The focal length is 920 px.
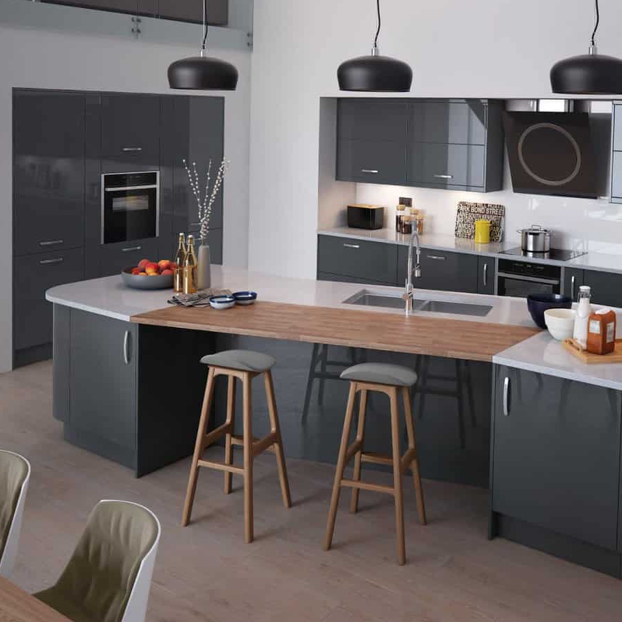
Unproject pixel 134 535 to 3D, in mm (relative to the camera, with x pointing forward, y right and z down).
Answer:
(2669, -511, 650)

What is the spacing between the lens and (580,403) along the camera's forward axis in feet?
12.7

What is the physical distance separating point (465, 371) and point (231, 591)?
1.62 metres

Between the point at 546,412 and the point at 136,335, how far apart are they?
2.13m

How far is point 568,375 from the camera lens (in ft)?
12.6

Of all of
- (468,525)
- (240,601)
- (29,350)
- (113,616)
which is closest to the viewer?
(113,616)

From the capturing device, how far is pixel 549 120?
690 cm

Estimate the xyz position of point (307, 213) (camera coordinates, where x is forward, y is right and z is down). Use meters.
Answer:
(8.24, -0.03, -0.87)

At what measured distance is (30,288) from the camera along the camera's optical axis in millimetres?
6985

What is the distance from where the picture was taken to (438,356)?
4562mm

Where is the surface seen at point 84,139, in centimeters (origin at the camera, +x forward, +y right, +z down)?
(711, -175, -132)

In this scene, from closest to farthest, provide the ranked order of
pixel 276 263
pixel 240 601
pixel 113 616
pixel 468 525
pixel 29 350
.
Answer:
pixel 113 616 < pixel 240 601 < pixel 468 525 < pixel 29 350 < pixel 276 263

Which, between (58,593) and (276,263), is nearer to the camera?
(58,593)

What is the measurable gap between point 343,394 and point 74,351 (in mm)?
1536

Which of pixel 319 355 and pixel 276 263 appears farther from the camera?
pixel 276 263

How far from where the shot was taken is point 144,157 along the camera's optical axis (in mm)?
7606

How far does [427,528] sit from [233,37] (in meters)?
5.31

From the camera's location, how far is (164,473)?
5.03m

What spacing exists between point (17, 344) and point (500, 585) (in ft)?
14.5

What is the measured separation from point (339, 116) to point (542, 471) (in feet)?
15.8

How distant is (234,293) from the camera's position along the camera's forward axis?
204 inches

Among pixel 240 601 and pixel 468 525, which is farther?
pixel 468 525

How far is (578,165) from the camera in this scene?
271 inches
